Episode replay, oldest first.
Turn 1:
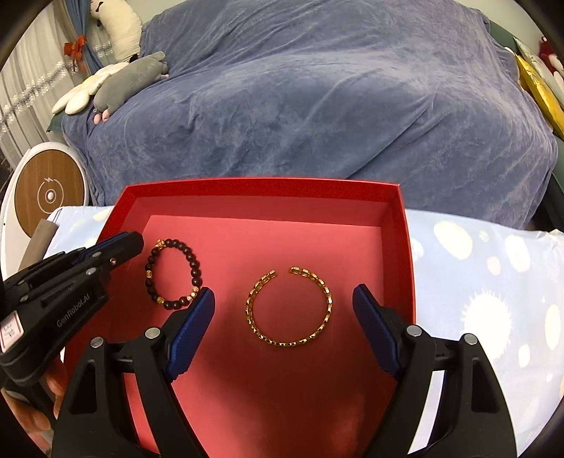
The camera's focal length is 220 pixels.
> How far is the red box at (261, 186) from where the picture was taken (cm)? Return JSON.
{"answer_cm": 16.2}
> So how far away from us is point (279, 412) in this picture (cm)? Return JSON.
{"answer_cm": 10.4}
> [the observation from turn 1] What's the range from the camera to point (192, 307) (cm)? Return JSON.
{"answer_cm": 9.1}
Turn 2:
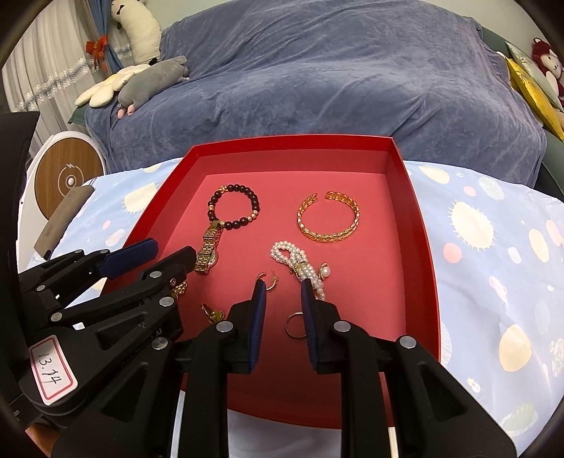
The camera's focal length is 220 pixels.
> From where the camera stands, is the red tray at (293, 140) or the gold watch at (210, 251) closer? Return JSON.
{"answer": "gold watch"}
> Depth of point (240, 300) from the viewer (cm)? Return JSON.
{"answer_cm": 16.5}
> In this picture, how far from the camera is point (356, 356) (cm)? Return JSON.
{"answer_cm": 5.9}
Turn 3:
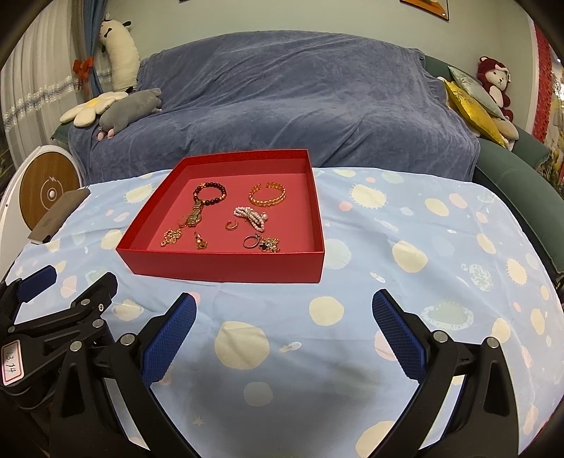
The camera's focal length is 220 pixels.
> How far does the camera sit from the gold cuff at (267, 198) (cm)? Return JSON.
{"answer_cm": 34.1}
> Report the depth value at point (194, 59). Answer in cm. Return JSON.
{"answer_cm": 101.9}
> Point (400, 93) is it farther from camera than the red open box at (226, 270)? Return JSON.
{"answer": true}
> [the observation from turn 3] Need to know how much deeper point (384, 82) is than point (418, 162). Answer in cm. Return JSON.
{"answer_cm": 17.8}
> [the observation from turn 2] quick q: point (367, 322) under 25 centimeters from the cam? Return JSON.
{"answer": true}
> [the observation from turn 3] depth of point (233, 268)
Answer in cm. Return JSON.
{"answer_cm": 20.8}
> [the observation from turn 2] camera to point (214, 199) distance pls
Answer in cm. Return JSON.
{"answer_cm": 23.9}
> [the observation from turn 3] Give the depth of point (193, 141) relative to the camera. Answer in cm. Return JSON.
{"answer_cm": 78.9}
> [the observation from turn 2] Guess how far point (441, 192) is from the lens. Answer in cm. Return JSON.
{"answer_cm": 20.4}
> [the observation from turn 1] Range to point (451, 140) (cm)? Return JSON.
{"answer_cm": 42.1}
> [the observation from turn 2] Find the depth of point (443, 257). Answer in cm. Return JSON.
{"answer_cm": 15.0}
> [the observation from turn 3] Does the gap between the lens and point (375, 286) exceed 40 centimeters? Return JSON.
{"answer": false}
